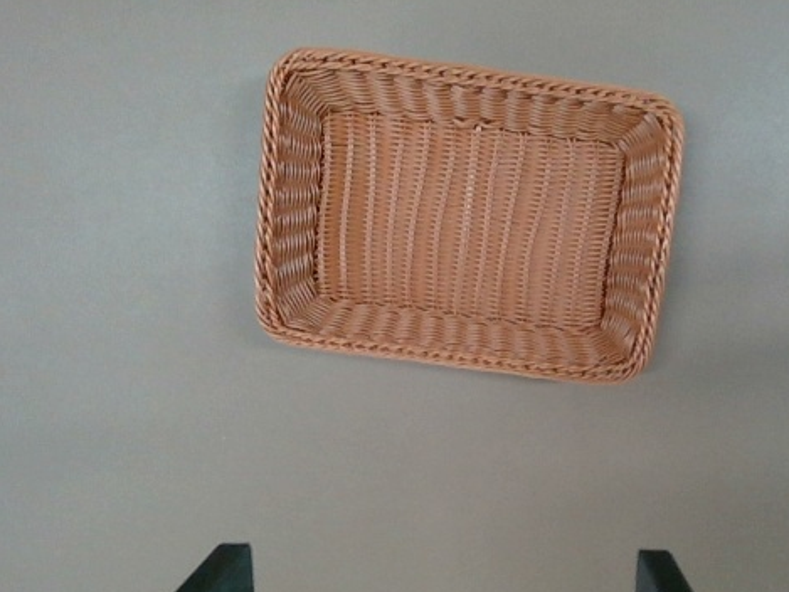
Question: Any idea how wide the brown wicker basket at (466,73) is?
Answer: 0.245 metres

